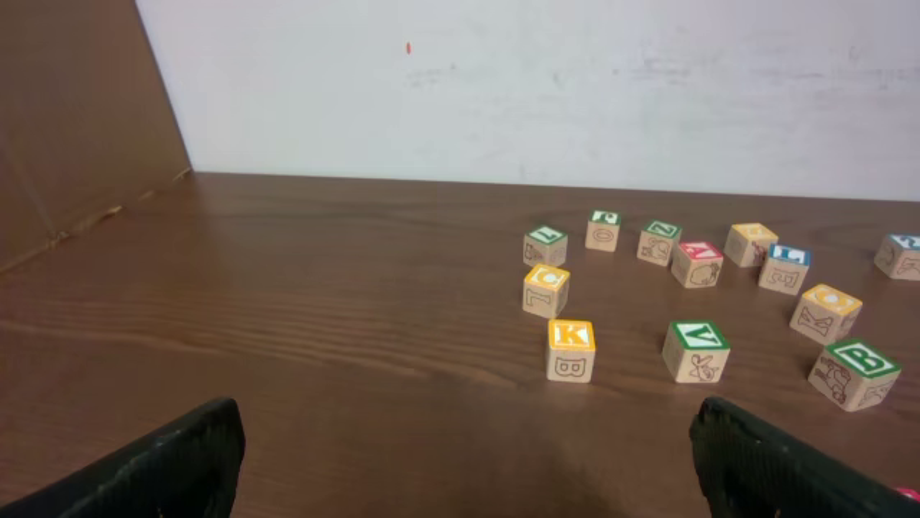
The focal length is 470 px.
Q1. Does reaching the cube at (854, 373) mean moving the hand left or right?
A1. Right.

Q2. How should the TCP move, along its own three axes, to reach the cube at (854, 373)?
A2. 9.5 inches to the right, 4.6 inches down, 6.1 inches forward.

